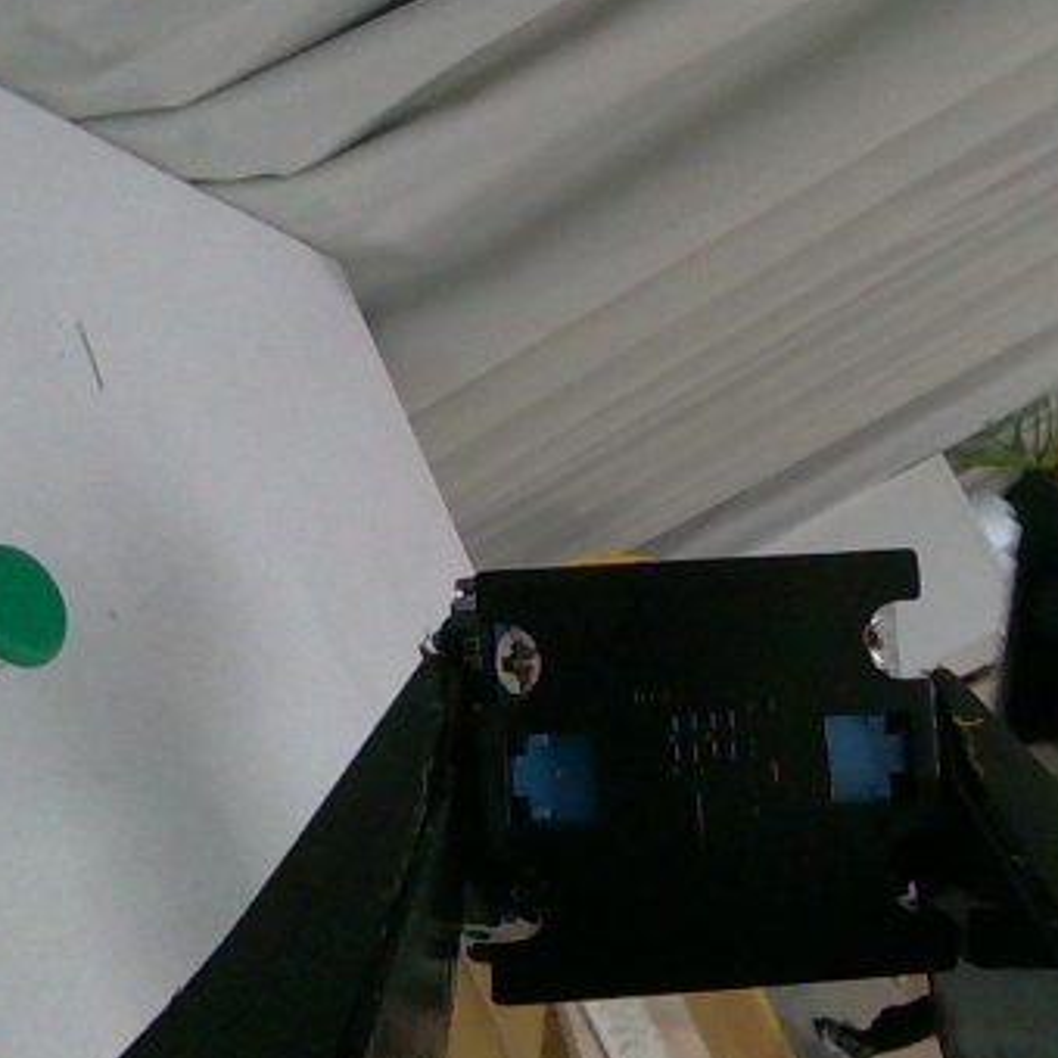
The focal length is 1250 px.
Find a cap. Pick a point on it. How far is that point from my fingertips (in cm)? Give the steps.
Where the fingertips would meet: pixel (670, 662), depth ≈ 10.2 cm
Cap: pixel (10, 602), depth ≈ 35.1 cm
Forward = object depth - fingertip depth = 35.1 - 10.2 = 24.9 cm
Right of the fingertips ≈ -16.5 cm
Down from the fingertips ≈ 3.6 cm
Distance = sqrt(forward^2 + right^2 + down^2) = sqrt(24.9^2 + (-16.5)^2 + 3.6^2) = 30.1 cm
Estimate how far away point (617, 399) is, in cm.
125.1
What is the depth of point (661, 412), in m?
1.338
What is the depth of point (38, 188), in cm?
61.7
